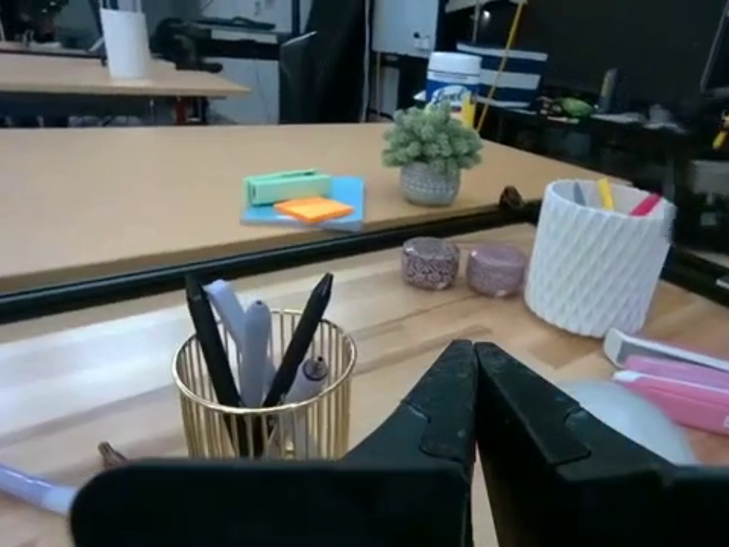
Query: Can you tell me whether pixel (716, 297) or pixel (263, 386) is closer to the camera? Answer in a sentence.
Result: Pretty sure it's pixel (263, 386).
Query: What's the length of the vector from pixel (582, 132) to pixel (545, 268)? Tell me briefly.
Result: 186.0 cm or so.
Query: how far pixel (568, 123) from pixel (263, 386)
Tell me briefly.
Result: Approximately 213.9 cm.
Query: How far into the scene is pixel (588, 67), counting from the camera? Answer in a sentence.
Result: It's 247.3 cm away.
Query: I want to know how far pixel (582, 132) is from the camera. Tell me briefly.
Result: 203.0 cm.
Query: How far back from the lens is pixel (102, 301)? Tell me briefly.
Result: About 45.2 cm from the camera.
